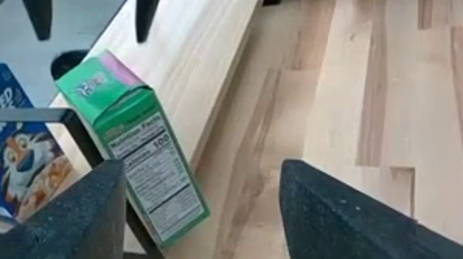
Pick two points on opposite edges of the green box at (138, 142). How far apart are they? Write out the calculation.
Actual span ≈ 13.5 cm
Edges: (87, 61), (192, 226)
Apparent span = √((192 - 87)² + (226 - 61)²) = 196 px
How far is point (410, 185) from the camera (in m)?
0.370
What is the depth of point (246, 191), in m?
0.421
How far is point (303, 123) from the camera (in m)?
0.458
